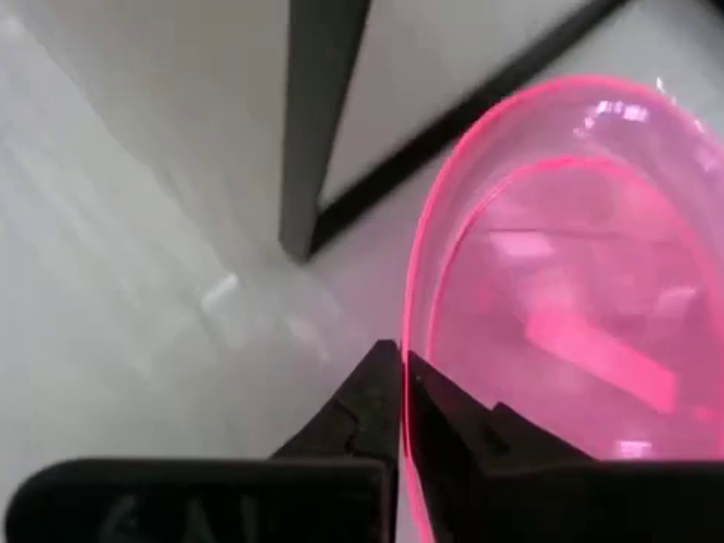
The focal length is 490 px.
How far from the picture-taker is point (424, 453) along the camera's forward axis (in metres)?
0.083

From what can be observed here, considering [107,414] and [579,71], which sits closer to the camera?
[107,414]

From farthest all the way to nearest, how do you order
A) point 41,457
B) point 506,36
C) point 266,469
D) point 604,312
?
point 506,36 → point 604,312 → point 41,457 → point 266,469

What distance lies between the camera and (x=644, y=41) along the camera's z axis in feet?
0.617

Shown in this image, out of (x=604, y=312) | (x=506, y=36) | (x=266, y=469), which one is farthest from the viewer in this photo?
(x=506, y=36)

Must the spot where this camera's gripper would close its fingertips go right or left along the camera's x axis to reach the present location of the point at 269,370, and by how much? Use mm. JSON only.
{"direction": "left", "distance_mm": 34}

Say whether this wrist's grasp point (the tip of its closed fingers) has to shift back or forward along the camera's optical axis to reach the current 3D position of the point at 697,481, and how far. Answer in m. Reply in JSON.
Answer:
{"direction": "back", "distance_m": 0.074}

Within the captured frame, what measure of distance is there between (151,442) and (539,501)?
4.58 inches

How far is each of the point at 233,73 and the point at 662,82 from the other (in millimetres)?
158

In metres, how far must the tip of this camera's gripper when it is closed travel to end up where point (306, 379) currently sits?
0.042

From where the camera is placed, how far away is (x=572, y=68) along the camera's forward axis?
0.179 metres

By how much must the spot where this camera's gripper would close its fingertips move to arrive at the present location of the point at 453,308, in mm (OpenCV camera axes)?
(20, -8, 36)

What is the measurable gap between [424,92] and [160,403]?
0.420ft

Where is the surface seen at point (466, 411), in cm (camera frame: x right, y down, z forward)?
(1.5, 2.0, 7.2)

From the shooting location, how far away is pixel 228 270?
14.3cm

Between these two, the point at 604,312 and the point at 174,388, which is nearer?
the point at 174,388

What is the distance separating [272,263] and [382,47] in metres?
0.083

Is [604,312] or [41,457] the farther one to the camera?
[604,312]

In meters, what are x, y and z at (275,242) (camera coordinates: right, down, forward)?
(-0.026, -0.009, 0.147)

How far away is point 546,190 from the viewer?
158mm

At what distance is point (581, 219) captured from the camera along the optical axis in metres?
0.159

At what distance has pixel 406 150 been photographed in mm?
160

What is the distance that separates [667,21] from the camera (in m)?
0.192

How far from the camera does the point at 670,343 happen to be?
0.160 meters

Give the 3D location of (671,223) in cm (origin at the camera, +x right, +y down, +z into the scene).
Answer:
(10.4, -1.6, 16.7)

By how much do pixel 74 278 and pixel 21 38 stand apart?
76 mm

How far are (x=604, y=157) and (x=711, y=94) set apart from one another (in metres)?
0.066
